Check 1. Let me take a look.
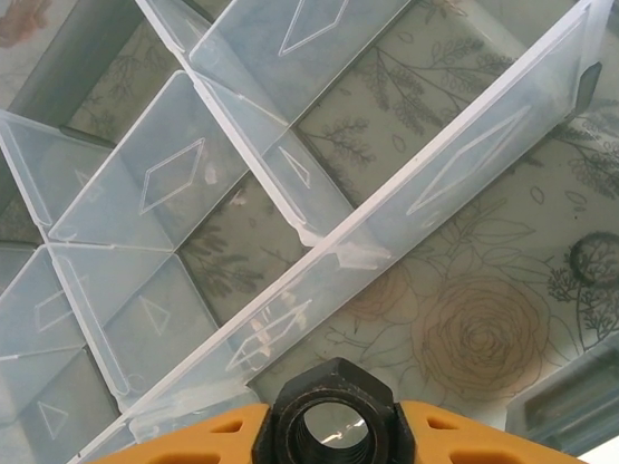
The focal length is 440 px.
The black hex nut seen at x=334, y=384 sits 0.6 inches from the gripper's fingertips.
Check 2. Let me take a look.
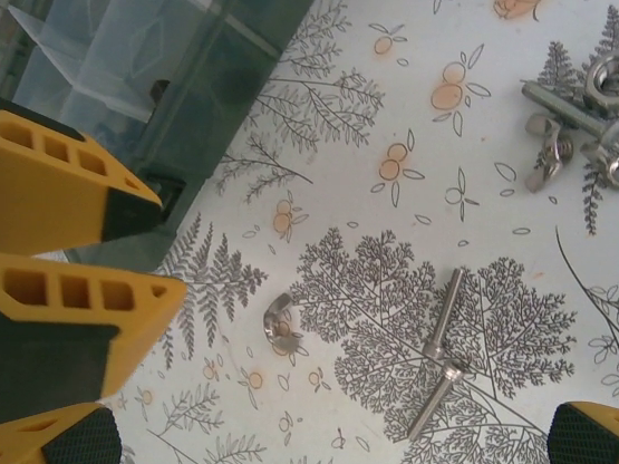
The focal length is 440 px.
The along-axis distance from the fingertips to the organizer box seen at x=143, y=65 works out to 7.8 inches.
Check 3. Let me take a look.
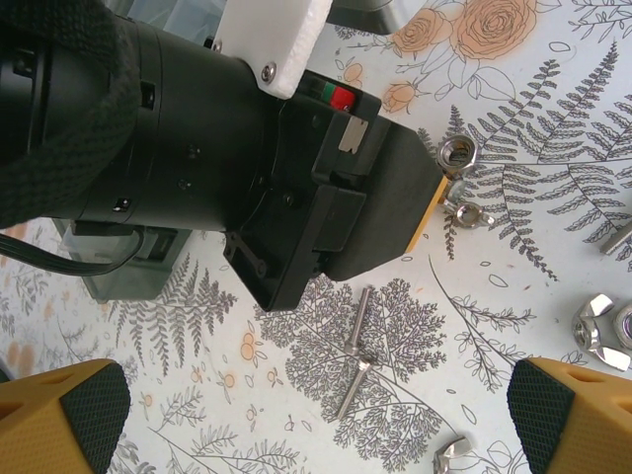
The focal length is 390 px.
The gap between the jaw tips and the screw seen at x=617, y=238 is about 5.1 inches.
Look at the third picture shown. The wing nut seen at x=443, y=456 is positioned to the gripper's right.
